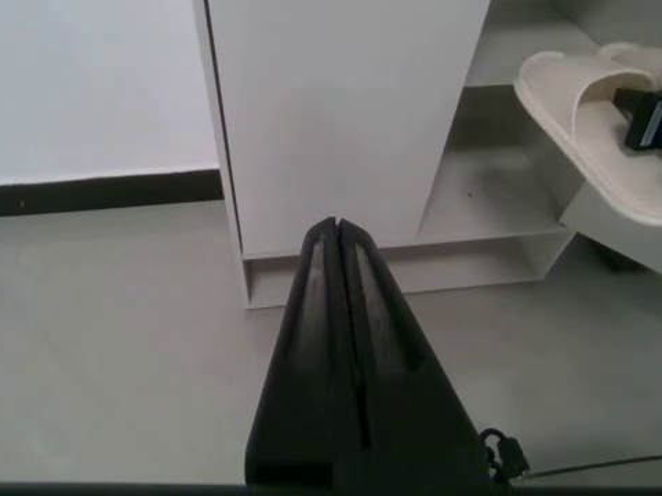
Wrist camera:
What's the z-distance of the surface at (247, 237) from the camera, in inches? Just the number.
20

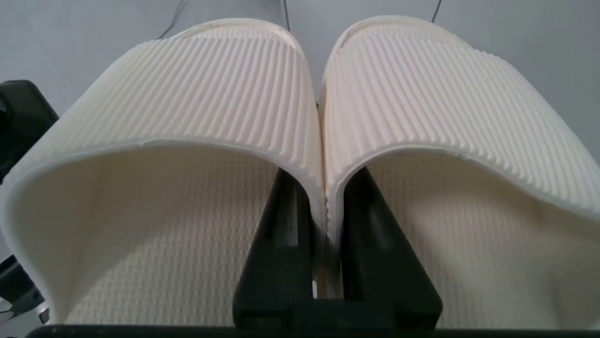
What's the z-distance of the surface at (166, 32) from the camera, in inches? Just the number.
39

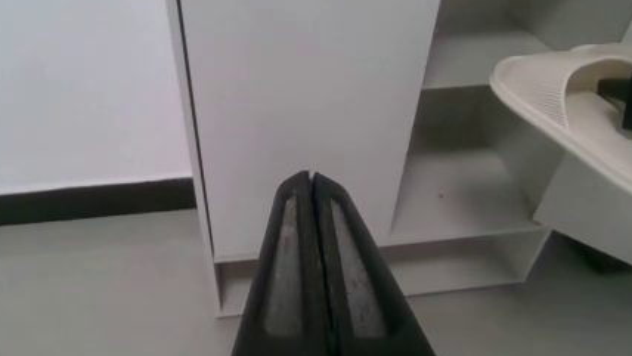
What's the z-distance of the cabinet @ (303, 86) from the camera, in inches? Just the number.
18

